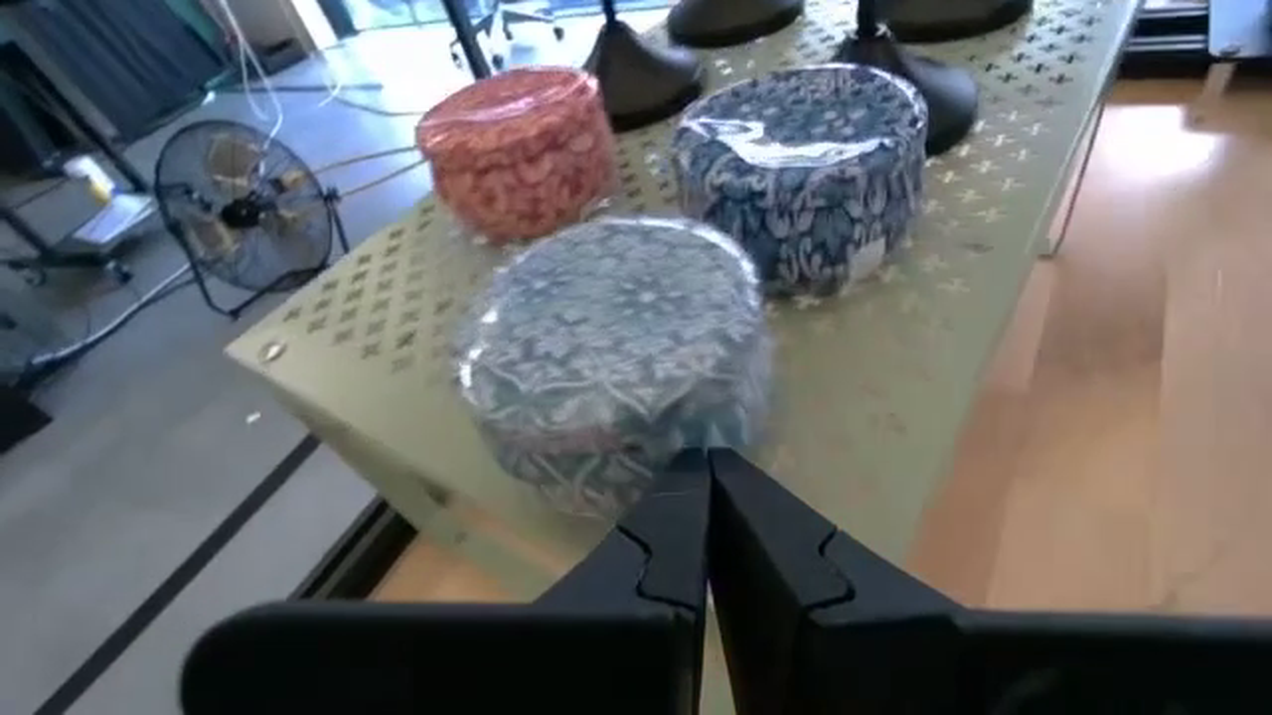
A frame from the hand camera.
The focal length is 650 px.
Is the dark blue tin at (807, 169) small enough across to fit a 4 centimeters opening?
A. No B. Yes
A
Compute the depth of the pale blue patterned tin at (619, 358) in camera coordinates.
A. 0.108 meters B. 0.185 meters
A
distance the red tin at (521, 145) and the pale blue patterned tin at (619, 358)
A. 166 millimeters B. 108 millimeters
B
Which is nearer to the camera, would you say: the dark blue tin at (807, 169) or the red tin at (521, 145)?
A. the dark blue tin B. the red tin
A
